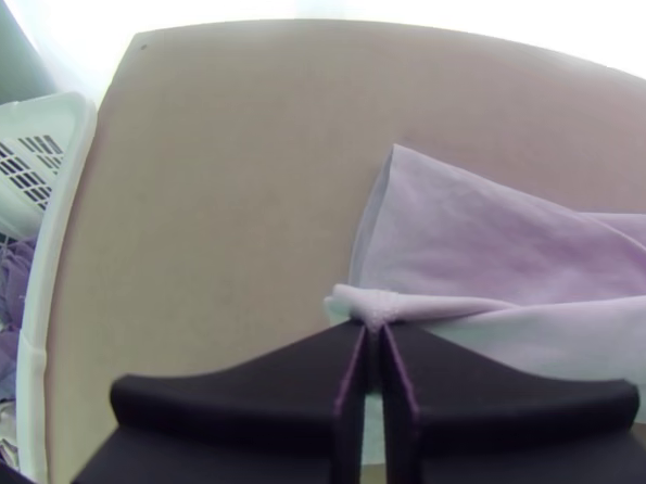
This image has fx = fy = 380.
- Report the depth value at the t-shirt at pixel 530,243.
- ~23.3 cm
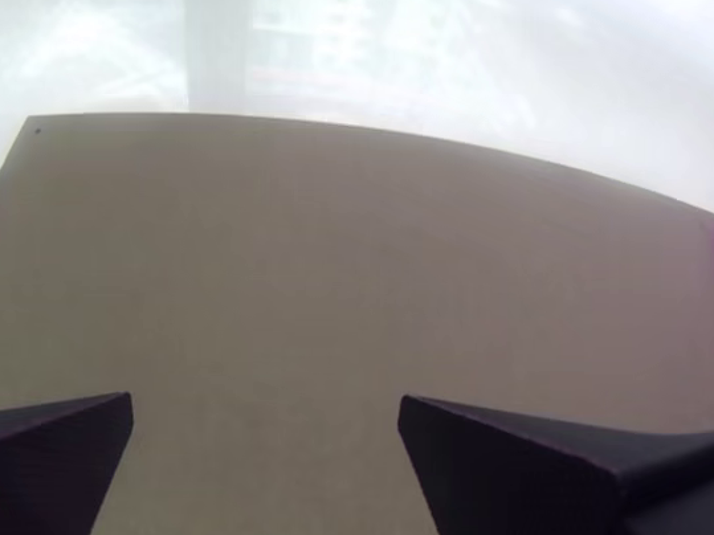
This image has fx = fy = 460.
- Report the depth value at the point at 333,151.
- ~42.0 cm
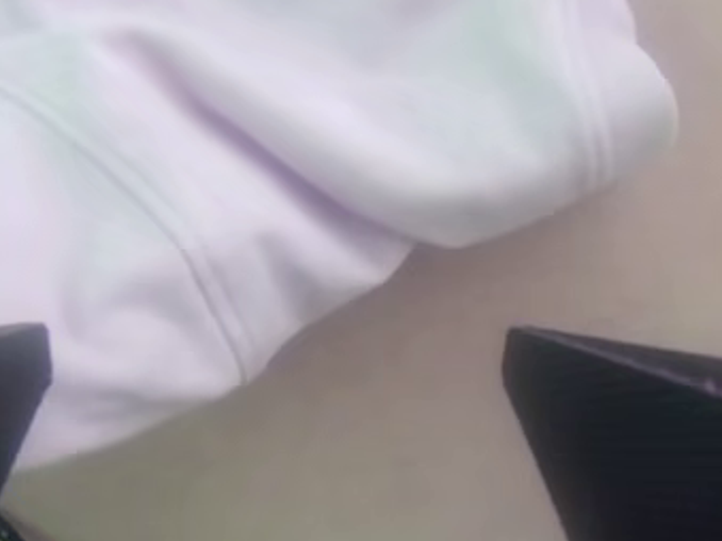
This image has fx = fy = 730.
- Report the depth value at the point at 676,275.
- ~19.8 cm
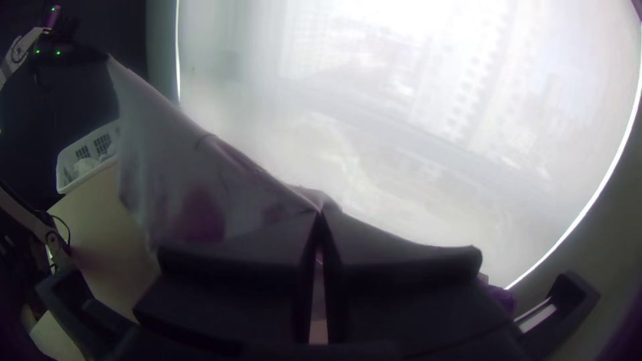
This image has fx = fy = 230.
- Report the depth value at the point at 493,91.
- ~46.9 cm
